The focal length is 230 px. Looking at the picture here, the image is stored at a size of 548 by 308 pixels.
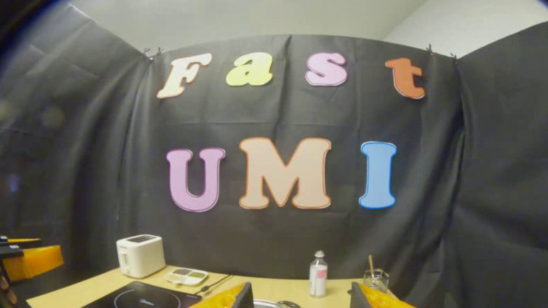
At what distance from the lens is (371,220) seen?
80.4 cm

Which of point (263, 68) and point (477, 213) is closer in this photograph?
point (477, 213)

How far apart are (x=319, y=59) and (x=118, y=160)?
1142 mm

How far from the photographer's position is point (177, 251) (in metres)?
0.88

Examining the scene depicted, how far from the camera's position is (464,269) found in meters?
0.54

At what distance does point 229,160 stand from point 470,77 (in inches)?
49.71

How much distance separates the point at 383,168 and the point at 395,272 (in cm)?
52.8

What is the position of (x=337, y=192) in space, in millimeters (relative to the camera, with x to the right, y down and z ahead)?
(251, 171, 843)

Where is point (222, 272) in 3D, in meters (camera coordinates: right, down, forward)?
(-0.252, 0.579, 0.843)

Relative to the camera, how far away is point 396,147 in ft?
2.75

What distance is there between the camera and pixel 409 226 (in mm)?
751

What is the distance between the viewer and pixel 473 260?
51.4 cm

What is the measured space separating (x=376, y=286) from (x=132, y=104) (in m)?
1.46

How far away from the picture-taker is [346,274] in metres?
0.77

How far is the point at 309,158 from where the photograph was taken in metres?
0.88

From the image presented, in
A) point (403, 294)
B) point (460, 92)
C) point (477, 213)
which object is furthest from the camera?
point (460, 92)

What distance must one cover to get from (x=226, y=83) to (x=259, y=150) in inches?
17.08

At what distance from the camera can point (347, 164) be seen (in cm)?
85.9

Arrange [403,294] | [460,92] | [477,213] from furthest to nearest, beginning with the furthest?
1. [460,92]
2. [403,294]
3. [477,213]

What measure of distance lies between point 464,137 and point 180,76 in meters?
1.45

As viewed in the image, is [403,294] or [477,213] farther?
[403,294]

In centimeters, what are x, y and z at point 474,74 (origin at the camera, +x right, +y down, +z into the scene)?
(94.0, -52.5, 70.5)
